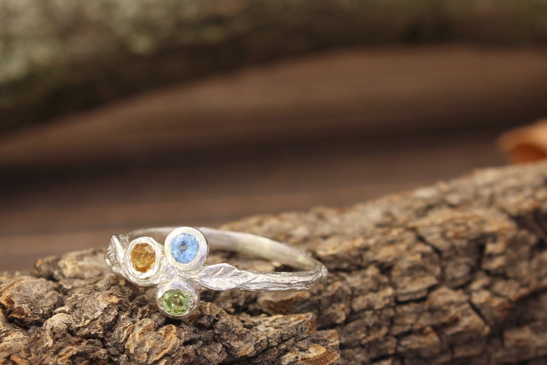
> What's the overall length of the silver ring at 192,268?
roughly 0.020m
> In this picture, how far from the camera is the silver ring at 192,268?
roughly 0.110m
